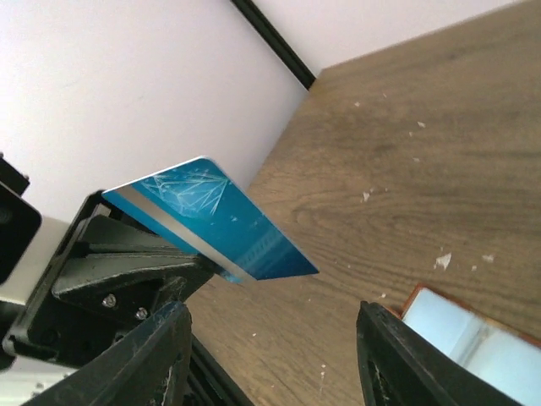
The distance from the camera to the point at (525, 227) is 321 millimeters.
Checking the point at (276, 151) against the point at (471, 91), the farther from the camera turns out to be the point at (276, 151).
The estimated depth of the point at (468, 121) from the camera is 442 millimeters.
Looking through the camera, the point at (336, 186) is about 560 millimeters away.
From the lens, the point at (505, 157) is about 375 millimeters away.
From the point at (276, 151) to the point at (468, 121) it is 425 millimeters.
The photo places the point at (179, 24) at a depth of 725 millimeters.
